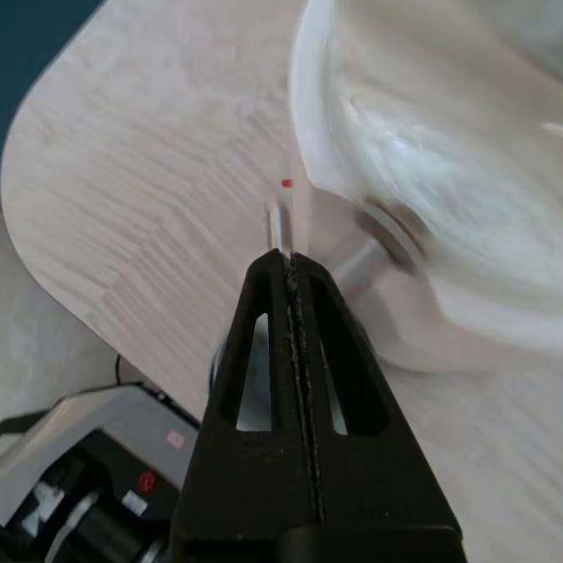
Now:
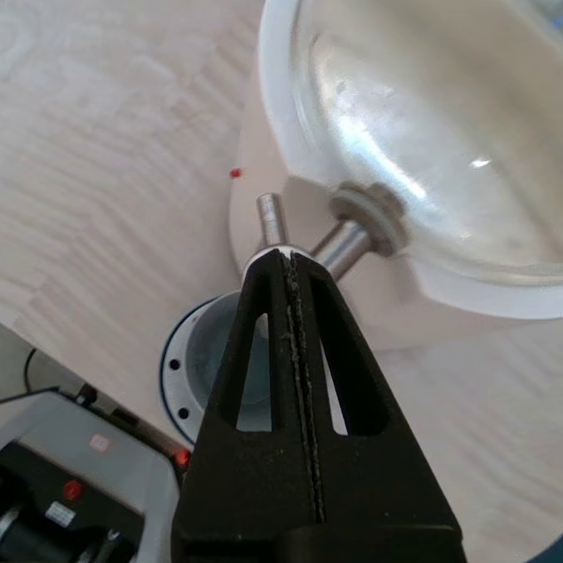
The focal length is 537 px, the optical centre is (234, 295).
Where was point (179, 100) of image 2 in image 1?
[256, 109]
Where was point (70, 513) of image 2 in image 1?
[143, 503]
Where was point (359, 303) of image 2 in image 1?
[395, 320]
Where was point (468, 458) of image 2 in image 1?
[537, 499]
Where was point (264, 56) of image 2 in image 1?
[294, 66]
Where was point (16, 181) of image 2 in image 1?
[99, 184]
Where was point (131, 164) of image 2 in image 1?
[205, 170]
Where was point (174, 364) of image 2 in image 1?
hidden
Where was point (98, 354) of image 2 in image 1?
[159, 351]
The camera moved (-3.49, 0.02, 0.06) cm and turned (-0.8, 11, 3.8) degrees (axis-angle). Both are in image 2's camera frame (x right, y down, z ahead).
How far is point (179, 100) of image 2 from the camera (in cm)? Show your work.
Same point in image 1: (256, 109)
Lens distortion: small
With the camera's turn undone = (256, 109) rotated by (0.8, -11, -3.8) degrees = (139, 100)
Parallax in x = 139 - 179 = -40 px
Pixels from centre = 139 - 234 = -95 px
Depth = (focal length * move right - pixels from centre * move ahead) / parallax = (537 * (-3.49) - (-95) * 0.06) / (-40) = (-1874.13 - (-5.7)) / (-40) = -1868.43 / (-40) = 46.7 cm
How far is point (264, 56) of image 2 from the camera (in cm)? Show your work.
Same point in image 1: (294, 66)
Lens distortion: small
With the camera's turn undone = (294, 66) rotated by (0.8, -11, -3.8) degrees = (175, 57)
Parallax in x = 175 - 264 = -89 px
Pixels from centre = 175 - 234 = -59 px
Depth = (focal length * move right - pixels from centre * move ahead) / parallax = (537 * (-3.49) - (-59) * 0.06) / (-89) = (-1874.13 - (-3.54)) / (-89) = -1870.59 / (-89) = 21.0 cm
